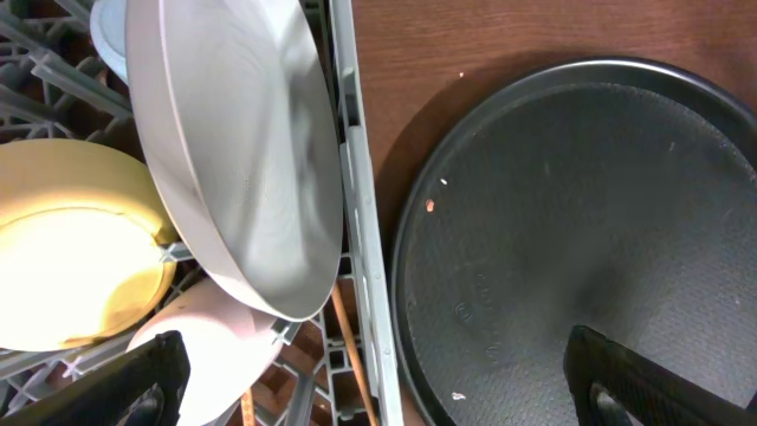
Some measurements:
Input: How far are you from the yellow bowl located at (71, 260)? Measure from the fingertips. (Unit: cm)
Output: Roughly 18.3 cm.
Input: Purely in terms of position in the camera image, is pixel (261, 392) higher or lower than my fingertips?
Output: Lower.
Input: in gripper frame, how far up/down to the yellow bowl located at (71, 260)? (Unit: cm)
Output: 3.4 cm down.
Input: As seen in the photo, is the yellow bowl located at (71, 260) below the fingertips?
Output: No.
